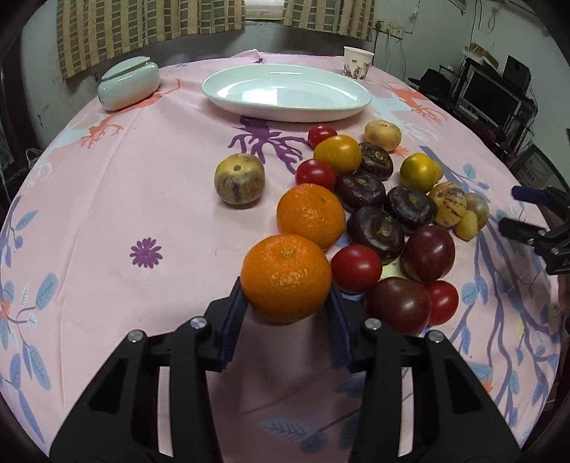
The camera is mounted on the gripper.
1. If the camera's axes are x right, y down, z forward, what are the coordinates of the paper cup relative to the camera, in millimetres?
160, -368, 363
